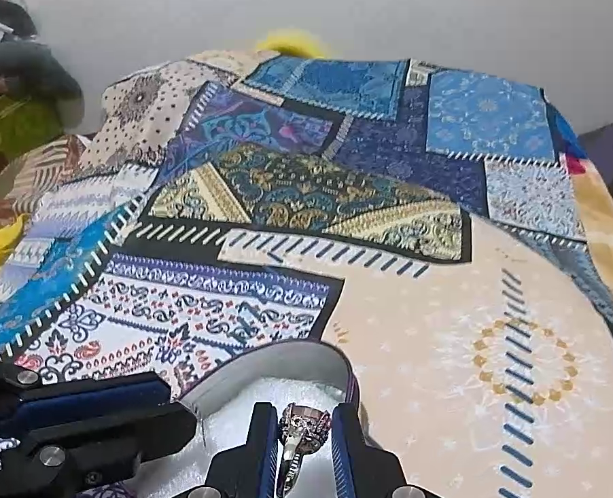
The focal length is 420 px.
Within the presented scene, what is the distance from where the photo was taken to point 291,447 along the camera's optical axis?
0.111 meters

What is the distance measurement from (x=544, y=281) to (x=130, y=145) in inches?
21.17

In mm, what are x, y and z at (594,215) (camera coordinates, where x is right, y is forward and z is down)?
(361, 440, -56)

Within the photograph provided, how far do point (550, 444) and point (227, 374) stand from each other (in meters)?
0.140

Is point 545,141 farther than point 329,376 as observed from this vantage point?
Yes

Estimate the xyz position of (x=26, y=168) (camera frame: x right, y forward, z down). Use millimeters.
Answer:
(-775, 976, -258)

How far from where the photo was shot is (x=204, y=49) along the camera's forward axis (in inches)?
53.31

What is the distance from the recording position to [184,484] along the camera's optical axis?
0.421ft

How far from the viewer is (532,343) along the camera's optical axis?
184mm

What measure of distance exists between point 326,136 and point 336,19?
2.851 feet

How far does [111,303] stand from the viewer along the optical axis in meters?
0.259

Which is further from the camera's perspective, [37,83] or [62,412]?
[37,83]

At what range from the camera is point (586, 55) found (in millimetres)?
1062

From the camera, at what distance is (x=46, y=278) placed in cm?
27.4

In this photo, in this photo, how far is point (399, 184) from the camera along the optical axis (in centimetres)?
34.0

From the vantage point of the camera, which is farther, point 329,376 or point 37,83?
point 37,83

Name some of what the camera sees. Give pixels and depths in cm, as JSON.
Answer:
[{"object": "patchwork bedspread", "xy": [480, 341], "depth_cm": 19.0}]

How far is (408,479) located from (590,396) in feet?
0.315
